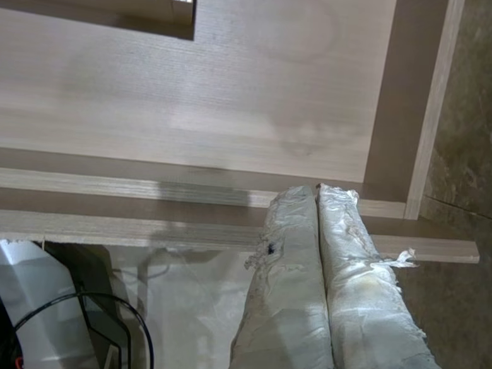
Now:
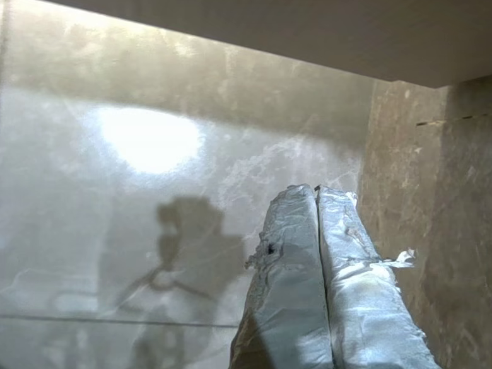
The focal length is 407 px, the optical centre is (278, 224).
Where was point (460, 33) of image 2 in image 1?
out of view
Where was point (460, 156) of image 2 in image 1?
[470, 22]
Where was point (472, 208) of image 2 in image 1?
[477, 64]
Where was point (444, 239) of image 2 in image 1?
[453, 98]
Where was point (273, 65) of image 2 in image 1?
out of view
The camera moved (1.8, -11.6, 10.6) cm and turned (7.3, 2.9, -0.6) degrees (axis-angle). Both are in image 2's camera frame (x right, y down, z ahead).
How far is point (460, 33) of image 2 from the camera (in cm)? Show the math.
Match in image 1: out of view, so can't triangulate
Depth by eye ≈ 32.6 cm
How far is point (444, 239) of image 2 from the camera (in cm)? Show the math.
Match in image 1: (453, 98)
Lens distortion: small
Without the rotation = (453, 98) rotated by (-7.3, -2.9, 0.6) degrees = (425, 156)
Shift in y = 156 − 239 = -83 px
Pixels from centre = 156 − 224 = -68 px
Depth = (focal length × move down − pixels from centre × move ahead) / shift = (407 × (-11.6) − (-68) × 10.6) / (-83) = (-4721.2 − (-720.8)) / (-83) = -4000.4 / (-83) = 48.2 cm
